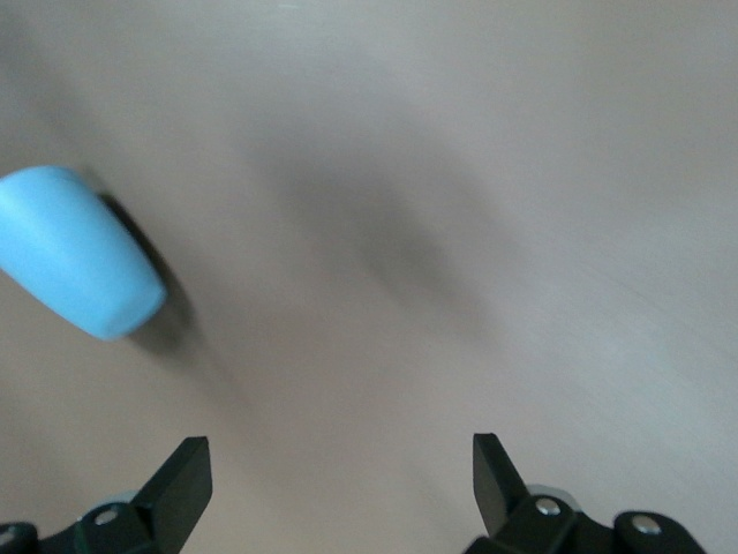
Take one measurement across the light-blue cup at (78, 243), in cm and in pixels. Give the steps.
Physical size ≈ 7.2 cm
Edges: (27, 291), (112, 214)
Apparent size = √((112 - 27)² + (291 - 214)²) = 115 px
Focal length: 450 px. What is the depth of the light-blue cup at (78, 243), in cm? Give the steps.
Distance = focal length · physical size / apparent size = 450 · 7.2 / 115 = 28.2 cm
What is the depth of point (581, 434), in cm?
26.7
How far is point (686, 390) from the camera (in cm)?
25.1
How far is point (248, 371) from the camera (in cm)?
31.9
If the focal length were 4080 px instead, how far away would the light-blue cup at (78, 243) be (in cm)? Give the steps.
Distance = focal length · physical size / apparent size = 4080 · 7.2 / 115 = 255.4 cm
